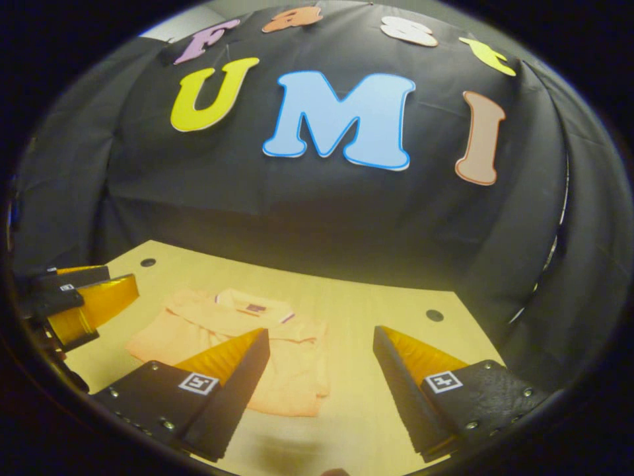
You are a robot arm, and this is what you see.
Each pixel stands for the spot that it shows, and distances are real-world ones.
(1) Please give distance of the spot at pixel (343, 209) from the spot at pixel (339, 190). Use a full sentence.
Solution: The spot at pixel (343, 209) and the spot at pixel (339, 190) are 5 cm apart.
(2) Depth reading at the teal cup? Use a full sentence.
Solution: I can't spot any teal cup.
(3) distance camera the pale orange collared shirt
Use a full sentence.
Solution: The pale orange collared shirt lies at roughly 30 cm from the camera.
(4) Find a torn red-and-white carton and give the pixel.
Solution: I can't spot any torn red-and-white carton.
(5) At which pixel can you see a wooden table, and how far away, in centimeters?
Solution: (360, 311), 47 cm
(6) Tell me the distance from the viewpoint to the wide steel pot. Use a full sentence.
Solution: I'd need a view that shows the wide steel pot, and this one doesn't.
